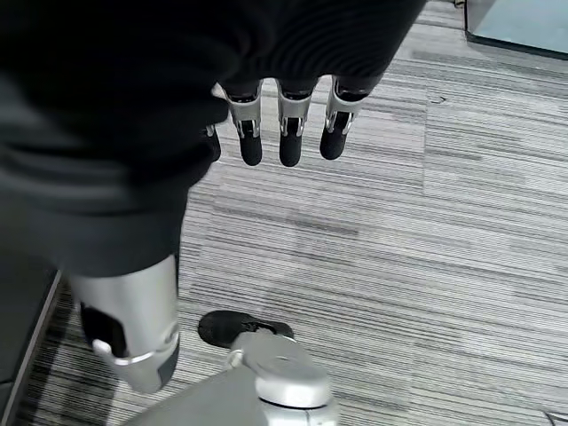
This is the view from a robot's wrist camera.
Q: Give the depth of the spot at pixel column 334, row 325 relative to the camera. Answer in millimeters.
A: 531 millimeters
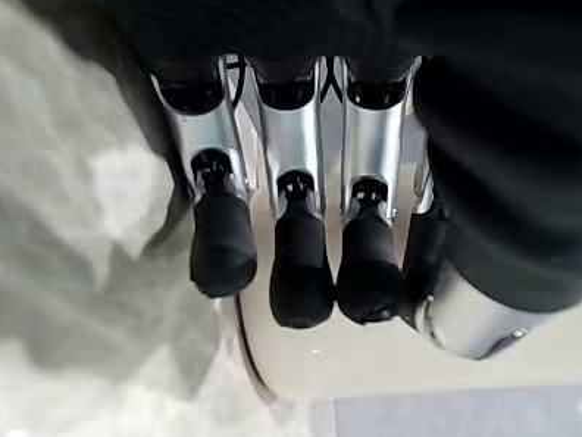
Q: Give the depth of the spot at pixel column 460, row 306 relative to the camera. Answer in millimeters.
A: 92 millimeters
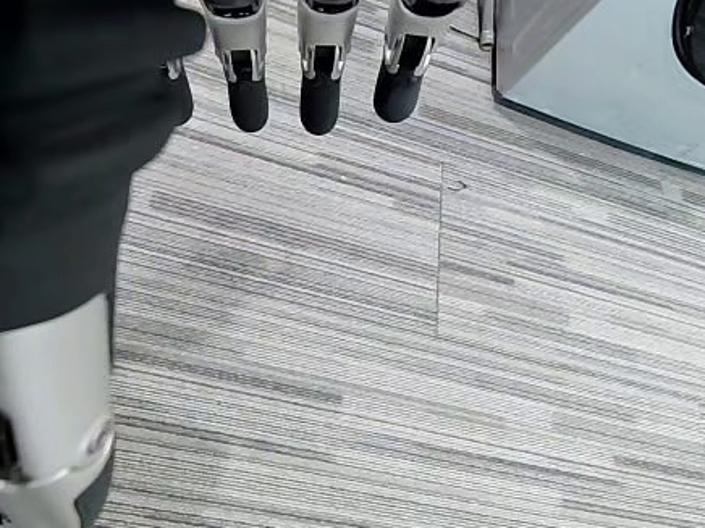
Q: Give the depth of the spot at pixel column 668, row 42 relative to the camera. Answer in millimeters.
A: 781 millimeters
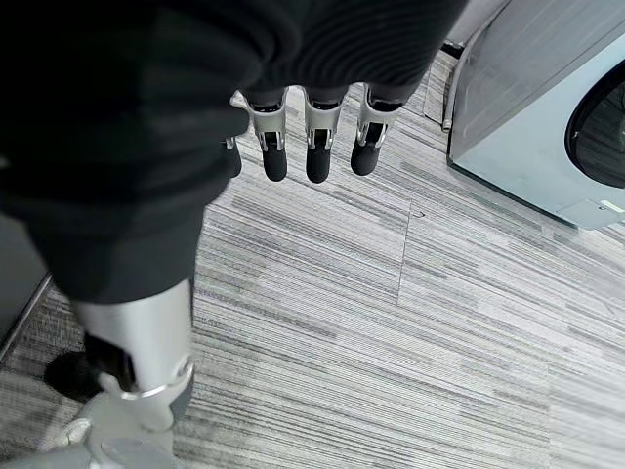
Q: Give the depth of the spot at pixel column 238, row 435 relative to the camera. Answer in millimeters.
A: 508 millimeters
